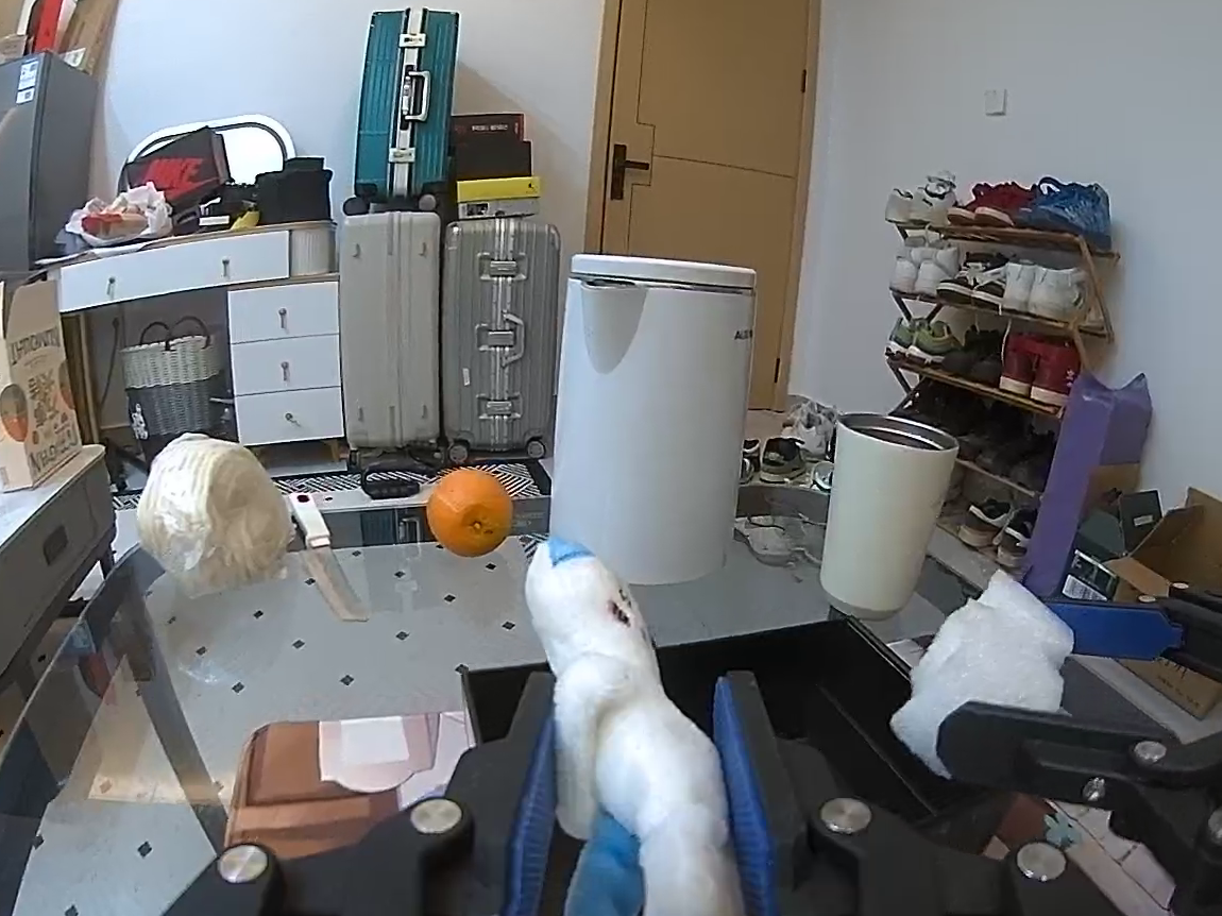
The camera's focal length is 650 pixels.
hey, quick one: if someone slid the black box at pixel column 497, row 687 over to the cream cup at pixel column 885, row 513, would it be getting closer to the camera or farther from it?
farther
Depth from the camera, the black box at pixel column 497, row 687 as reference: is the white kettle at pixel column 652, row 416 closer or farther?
farther
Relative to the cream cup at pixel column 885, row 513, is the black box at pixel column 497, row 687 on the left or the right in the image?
left
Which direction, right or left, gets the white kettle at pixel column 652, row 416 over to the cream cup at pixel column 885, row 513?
right
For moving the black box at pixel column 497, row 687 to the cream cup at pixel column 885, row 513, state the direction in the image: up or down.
up
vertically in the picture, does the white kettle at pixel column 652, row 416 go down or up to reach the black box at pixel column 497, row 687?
down
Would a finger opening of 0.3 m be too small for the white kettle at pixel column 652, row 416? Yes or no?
no
